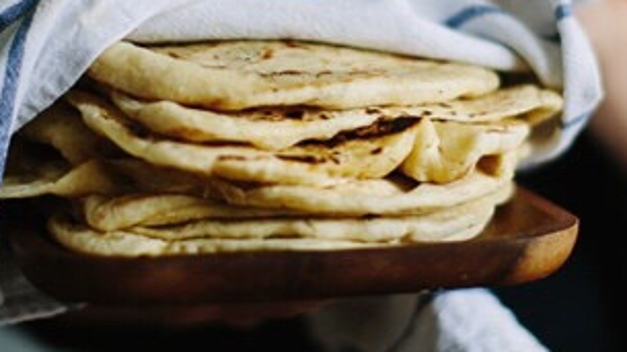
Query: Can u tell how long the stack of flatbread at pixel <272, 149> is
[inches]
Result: 8.6 in
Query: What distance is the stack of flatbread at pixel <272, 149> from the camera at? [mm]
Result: 495 mm
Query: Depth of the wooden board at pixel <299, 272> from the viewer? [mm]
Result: 485 mm
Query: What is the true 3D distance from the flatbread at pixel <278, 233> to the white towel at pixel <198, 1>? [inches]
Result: 4.5 in
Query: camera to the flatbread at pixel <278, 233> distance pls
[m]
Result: 0.494 m
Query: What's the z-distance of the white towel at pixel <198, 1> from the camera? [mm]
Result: 549 mm
